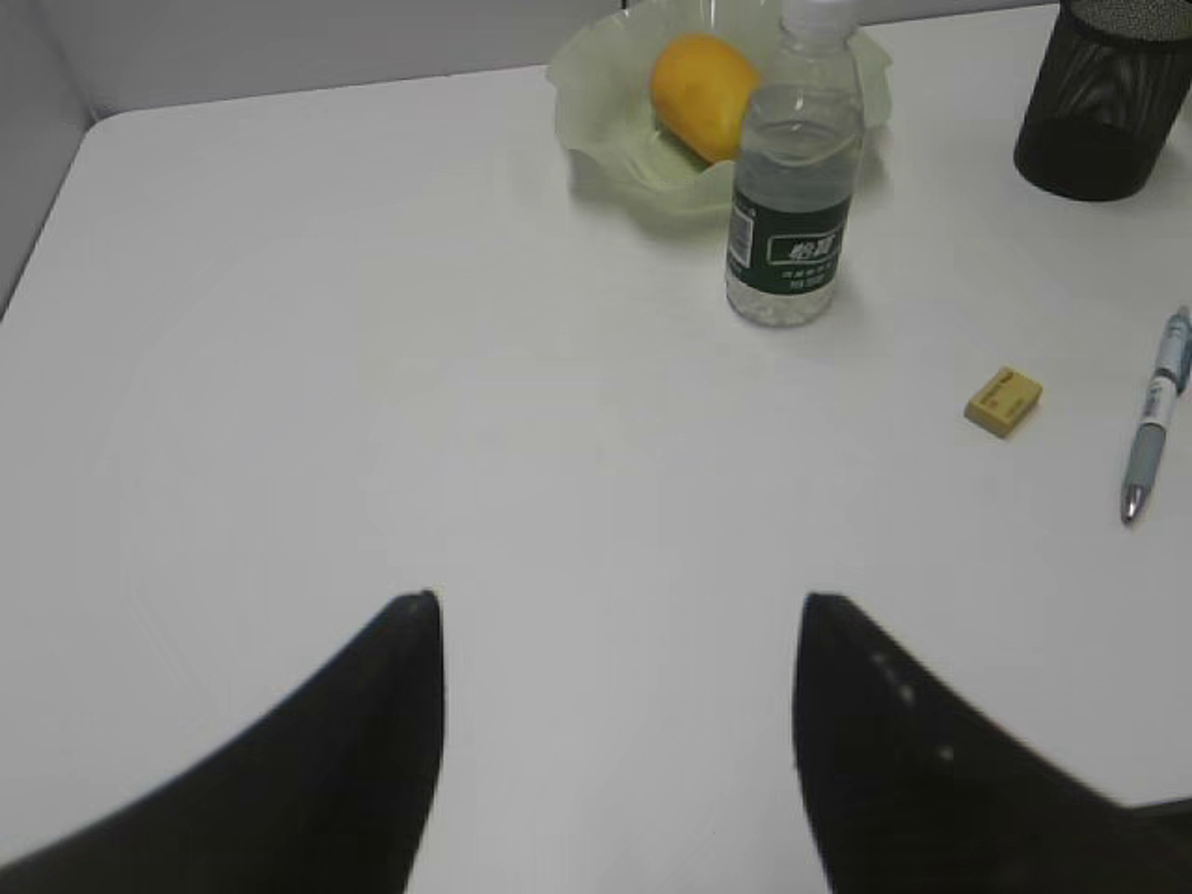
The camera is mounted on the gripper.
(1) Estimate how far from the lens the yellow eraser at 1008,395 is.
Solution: Approximately 43.7 cm
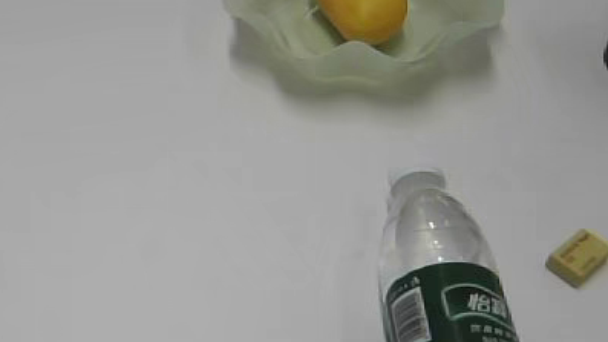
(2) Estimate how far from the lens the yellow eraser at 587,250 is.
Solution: Approximately 43.9 cm
